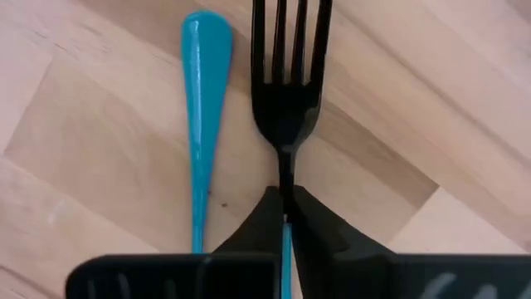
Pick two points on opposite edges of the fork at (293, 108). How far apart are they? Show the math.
Physical size ~ 2.3 cm
Edges: (252, 105), (319, 111)
Size in the image = sqrt((319 - 252)**2 + (111 - 105)**2) = 67 px
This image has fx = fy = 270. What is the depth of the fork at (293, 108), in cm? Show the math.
Distance from the camera = focal length * physical size / size in the image = 270 * 2.3 / 67 = 9.3 cm
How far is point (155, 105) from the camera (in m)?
0.093
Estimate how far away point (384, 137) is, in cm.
9.7
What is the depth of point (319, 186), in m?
0.101
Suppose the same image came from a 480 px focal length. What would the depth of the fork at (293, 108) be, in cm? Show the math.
Distance from the camera = focal length * physical size / size in the image = 480 * 2.3 / 67 = 16.5 cm
